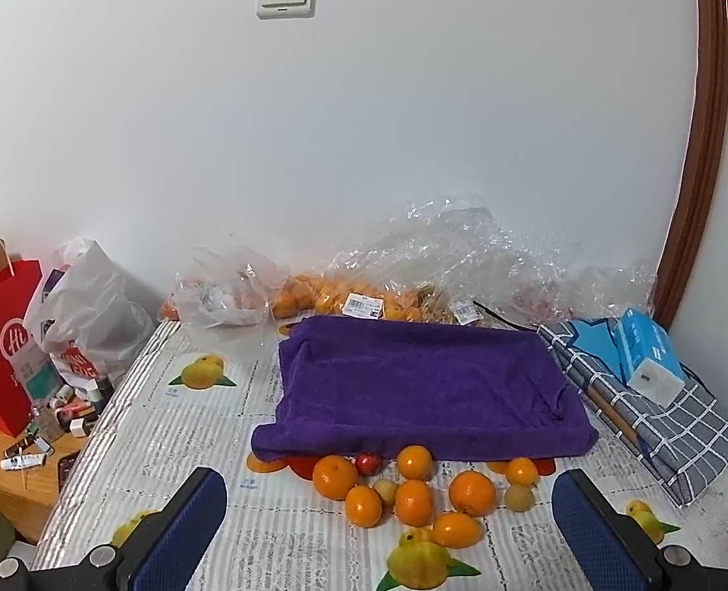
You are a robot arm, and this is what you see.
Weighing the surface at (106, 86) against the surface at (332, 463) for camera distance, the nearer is the surface at (332, 463).
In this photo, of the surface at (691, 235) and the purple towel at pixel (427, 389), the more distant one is the surface at (691, 235).
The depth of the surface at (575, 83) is 554 mm.
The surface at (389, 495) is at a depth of 314 mm.
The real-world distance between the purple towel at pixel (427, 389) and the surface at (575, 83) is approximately 587 mm.
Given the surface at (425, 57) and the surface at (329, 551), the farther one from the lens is the surface at (425, 57).
